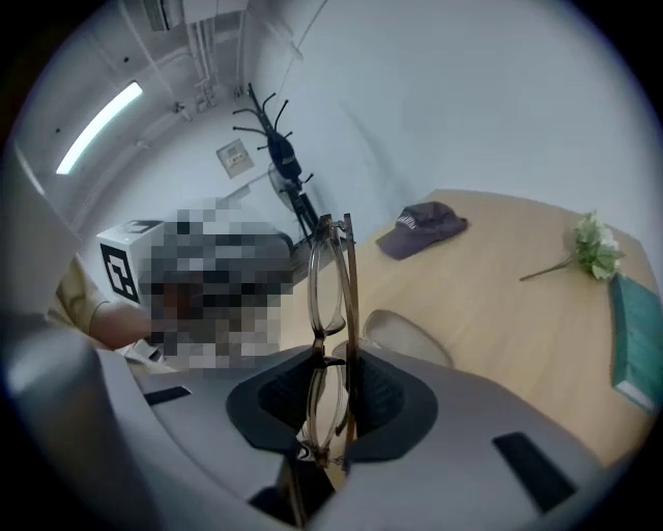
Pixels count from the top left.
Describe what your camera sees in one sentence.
A gripper holds a pair of glasses above a table with a cap, a sprig of white flowers and a green book-like object, while a pixelated area hides part of the view beside a person's arm.
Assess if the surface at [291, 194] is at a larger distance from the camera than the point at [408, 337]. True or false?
true
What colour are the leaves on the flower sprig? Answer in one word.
Green
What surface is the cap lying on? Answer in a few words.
A light wooden table
